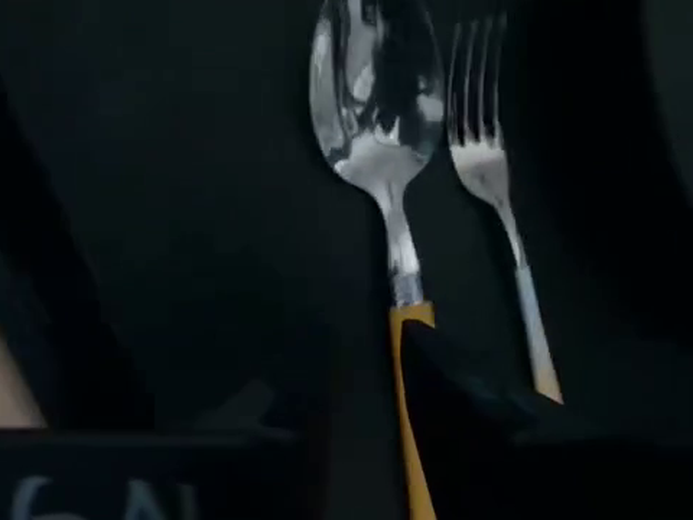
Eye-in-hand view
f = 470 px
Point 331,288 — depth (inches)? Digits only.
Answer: 6.3
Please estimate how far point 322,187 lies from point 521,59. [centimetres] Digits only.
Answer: 8.9
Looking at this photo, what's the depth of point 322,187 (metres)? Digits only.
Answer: 0.161
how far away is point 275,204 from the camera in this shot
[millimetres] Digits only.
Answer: 158
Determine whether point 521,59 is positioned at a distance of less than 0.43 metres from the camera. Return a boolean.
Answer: true
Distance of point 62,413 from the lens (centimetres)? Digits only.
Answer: 12.5
